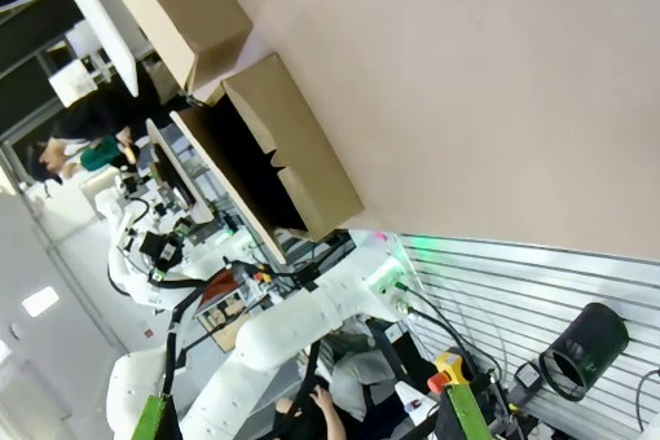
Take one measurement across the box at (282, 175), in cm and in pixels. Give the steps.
True size ~ 23.8 cm
Edge pixels: (222, 82), (322, 237)
Size in the image = sqrt((322 - 222)**2 + (237 - 82)**2) = 184 px
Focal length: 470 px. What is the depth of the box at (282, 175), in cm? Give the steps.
Distance = focal length * true size / size in the image = 470 * 23.8 / 184 = 60.8 cm
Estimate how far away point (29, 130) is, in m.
5.55
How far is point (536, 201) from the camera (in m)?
0.32
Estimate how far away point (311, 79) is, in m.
0.52
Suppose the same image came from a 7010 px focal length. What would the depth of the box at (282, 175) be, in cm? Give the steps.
Distance = focal length * true size / size in the image = 7010 * 23.8 / 184 = 906.7 cm
